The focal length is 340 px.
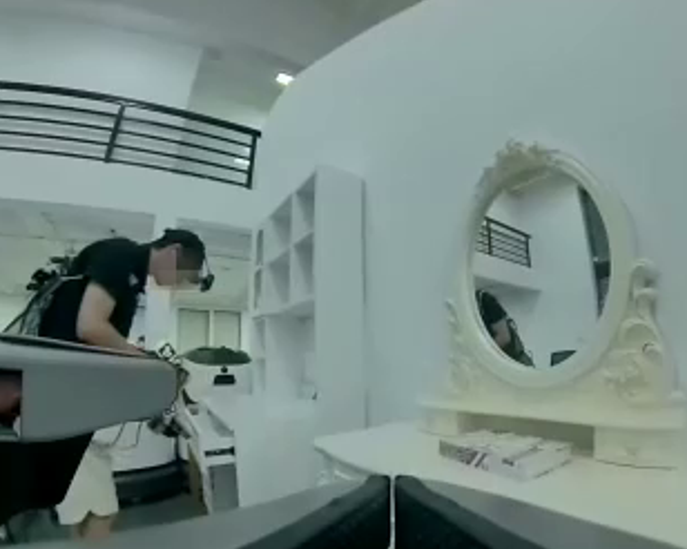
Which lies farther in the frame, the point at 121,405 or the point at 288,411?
the point at 288,411

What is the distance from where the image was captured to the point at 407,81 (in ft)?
5.012

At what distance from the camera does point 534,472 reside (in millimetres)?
481

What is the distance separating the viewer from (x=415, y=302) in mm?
1270

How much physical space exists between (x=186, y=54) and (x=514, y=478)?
5.549m

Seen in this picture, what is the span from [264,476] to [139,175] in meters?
3.451

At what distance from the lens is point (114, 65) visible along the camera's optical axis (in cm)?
360.9

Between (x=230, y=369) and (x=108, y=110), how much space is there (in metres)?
3.355

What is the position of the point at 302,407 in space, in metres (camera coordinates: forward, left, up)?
(1.494, 0.202, -0.613)

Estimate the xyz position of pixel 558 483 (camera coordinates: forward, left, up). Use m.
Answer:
(0.443, -0.368, -0.360)

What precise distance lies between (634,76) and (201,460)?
183.1 cm

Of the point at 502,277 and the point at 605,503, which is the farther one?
the point at 502,277

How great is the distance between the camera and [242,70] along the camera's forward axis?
461.5 centimetres

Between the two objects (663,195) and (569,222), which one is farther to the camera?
(569,222)

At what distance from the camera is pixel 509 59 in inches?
39.72

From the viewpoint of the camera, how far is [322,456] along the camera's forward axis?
870 mm

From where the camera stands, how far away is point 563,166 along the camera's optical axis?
77.5cm

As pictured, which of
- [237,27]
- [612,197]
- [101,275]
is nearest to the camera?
[612,197]

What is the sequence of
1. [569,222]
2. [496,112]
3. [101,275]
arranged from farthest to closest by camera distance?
[496,112] > [101,275] > [569,222]

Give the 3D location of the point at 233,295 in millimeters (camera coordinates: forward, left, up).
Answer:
(4473, 1483, -268)

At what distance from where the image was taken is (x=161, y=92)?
12.620 feet

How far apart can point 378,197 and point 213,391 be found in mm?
1854

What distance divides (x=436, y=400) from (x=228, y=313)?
3901mm
